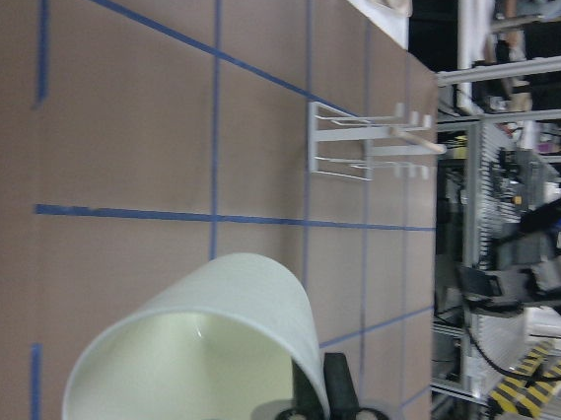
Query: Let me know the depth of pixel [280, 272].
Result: Approximately 19.6 cm.
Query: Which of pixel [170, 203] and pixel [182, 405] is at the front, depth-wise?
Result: Pixel [182, 405].
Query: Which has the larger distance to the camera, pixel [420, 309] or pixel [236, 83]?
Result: Pixel [420, 309].
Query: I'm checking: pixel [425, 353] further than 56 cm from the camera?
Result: Yes.
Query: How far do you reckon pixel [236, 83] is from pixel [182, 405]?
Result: Approximately 57.4 cm.
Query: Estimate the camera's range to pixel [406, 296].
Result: Approximately 123.9 cm.
